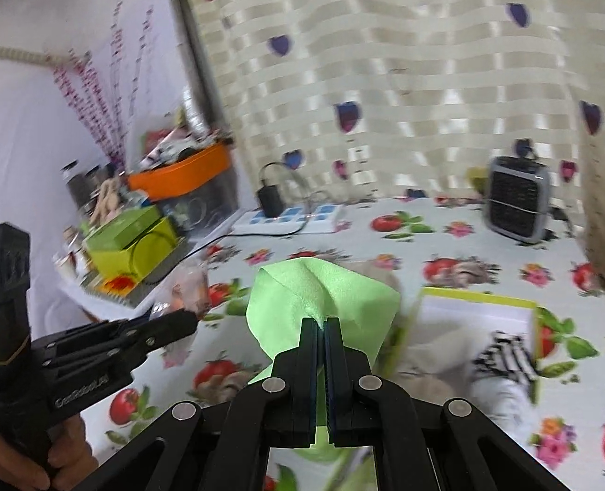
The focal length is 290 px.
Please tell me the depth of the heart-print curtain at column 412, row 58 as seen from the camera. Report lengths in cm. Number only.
42

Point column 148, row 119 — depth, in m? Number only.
0.64

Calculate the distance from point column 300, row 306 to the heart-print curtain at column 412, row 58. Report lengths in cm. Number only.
52

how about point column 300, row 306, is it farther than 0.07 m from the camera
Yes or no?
Yes.

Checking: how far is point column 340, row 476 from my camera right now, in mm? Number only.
186

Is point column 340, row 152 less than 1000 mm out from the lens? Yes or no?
Yes.

